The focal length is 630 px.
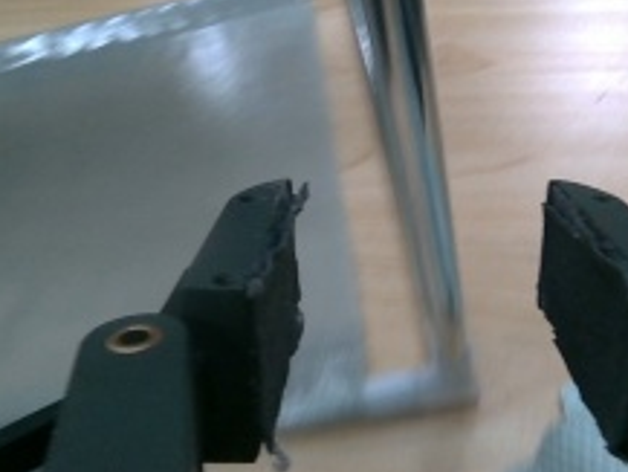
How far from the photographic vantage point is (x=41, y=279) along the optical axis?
10.34 inches

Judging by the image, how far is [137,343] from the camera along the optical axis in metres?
0.072

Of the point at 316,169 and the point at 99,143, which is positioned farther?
the point at 99,143

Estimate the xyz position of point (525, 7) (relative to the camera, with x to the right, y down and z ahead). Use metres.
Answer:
(0.108, -0.117, 0.306)

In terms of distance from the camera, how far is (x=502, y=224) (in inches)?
8.91

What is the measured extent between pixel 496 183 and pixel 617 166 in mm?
47

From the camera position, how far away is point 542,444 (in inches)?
6.30

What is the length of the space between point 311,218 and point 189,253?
0.162 ft

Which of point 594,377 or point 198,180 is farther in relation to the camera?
point 198,180

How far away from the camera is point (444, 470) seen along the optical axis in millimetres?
179

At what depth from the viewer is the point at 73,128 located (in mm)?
323

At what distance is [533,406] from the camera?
7.22 inches

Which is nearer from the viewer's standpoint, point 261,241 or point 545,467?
point 261,241

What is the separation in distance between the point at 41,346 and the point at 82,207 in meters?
0.069

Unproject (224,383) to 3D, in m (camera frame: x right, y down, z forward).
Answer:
(-0.010, 0.017, 0.076)

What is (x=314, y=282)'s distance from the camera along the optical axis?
0.753 feet

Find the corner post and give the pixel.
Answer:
[403,97]

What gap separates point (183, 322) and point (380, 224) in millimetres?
171
